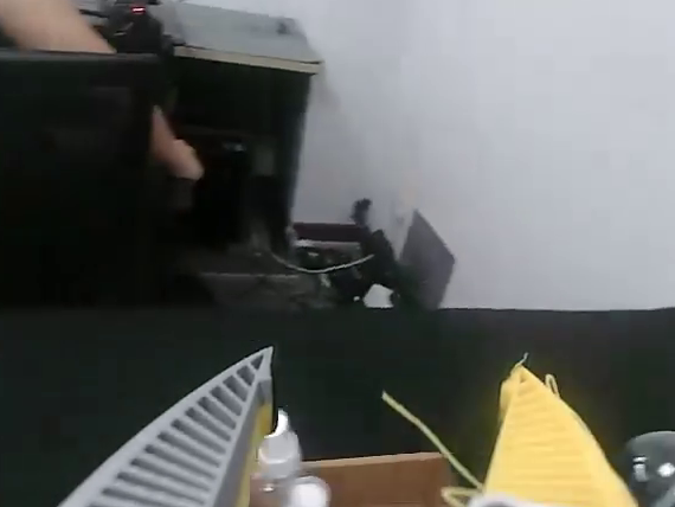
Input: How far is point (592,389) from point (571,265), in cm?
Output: 53.7 centimetres.
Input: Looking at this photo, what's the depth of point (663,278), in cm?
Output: 86.3 centimetres.
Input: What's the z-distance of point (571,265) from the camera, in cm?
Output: 106.5 centimetres.
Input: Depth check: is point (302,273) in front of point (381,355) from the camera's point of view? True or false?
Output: False.
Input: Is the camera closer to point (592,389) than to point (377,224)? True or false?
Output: True.
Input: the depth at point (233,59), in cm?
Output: 188.5 centimetres.
